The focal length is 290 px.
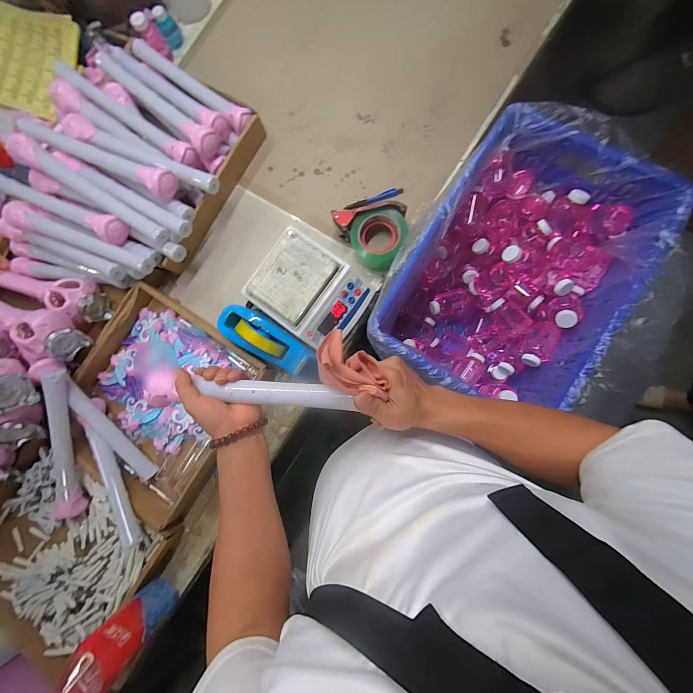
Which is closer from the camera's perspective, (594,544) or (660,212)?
(594,544)

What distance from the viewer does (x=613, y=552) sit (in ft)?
0.525

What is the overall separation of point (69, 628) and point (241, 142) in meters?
1.087

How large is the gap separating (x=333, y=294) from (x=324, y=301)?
0.024 meters

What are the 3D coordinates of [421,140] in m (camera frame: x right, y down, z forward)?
(0.164, -0.451, 0.643)

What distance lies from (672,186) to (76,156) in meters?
1.095

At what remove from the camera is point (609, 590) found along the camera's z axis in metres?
0.146

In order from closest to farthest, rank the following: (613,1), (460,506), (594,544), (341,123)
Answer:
(594,544) < (460,506) < (341,123) < (613,1)

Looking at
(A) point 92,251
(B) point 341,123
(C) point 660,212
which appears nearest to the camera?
(C) point 660,212

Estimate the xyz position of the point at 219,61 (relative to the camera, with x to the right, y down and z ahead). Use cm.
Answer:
(-32.5, -72.5, 74.7)

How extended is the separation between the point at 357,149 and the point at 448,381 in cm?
54.7

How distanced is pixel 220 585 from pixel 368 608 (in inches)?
8.02

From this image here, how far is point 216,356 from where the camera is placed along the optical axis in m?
0.631

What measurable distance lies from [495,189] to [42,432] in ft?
3.426

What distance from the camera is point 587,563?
16.1cm

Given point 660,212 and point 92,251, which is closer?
point 660,212

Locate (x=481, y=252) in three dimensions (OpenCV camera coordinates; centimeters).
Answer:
(29.9, -20.8, 65.0)

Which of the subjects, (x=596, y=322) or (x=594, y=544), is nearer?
(x=594, y=544)

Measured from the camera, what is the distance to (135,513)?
1.901 ft

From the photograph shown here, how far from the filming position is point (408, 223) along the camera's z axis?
23.78 inches

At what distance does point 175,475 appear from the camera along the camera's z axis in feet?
1.987

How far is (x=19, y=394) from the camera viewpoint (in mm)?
532

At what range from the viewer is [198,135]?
1.931ft
